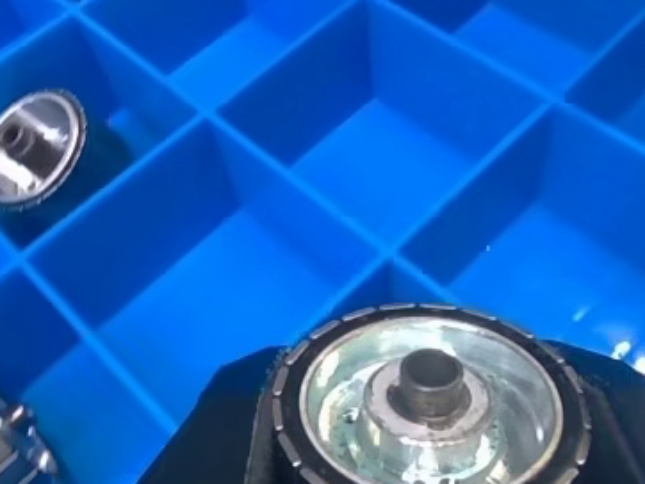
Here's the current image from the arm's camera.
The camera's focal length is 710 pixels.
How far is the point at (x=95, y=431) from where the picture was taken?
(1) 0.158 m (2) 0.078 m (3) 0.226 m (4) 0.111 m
(1)
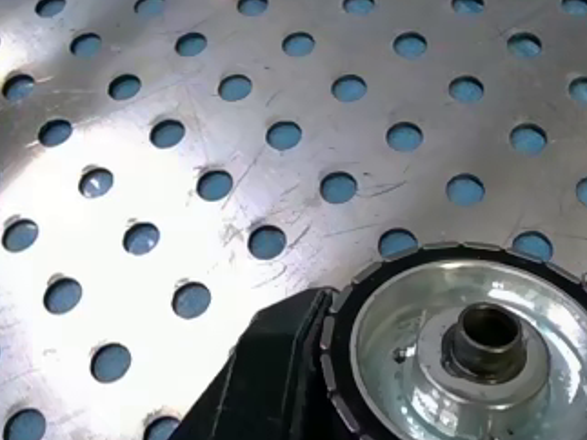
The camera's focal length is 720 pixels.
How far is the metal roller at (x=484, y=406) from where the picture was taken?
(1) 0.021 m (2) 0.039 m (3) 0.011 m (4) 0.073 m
(4)
